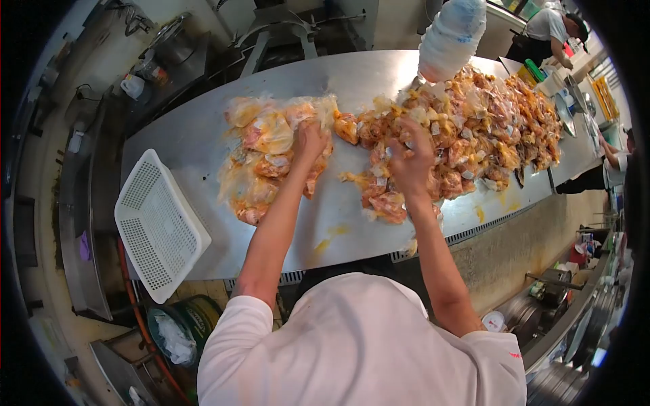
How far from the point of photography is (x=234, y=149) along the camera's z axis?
1.970ft

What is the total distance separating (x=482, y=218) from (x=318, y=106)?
644mm

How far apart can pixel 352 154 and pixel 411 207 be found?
281mm

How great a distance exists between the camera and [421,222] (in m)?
0.34

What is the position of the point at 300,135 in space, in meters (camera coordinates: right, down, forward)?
(-0.060, -0.166, 0.495)

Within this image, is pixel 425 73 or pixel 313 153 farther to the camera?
pixel 425 73

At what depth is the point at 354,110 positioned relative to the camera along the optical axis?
0.59 m

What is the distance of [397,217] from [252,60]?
1.63 meters

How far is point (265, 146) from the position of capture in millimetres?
537

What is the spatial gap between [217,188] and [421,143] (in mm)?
575

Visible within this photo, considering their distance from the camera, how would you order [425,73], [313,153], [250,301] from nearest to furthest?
[250,301], [313,153], [425,73]

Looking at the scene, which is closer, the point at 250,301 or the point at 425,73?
the point at 250,301

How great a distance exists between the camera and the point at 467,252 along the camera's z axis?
4.195ft

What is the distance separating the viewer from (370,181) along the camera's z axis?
530 mm

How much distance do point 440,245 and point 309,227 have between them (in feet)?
1.19

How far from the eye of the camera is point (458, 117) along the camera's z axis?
437mm

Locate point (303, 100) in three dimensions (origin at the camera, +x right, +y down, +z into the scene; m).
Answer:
(-0.065, -0.313, 0.583)

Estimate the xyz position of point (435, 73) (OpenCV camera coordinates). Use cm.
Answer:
(33.5, -38.9, 47.4)

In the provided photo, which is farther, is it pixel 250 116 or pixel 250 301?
pixel 250 116

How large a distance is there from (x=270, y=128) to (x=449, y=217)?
1.942 feet

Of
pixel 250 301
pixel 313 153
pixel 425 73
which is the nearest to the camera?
pixel 250 301

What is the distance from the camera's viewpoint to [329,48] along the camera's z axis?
4.578 ft

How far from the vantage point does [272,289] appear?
1.076 ft
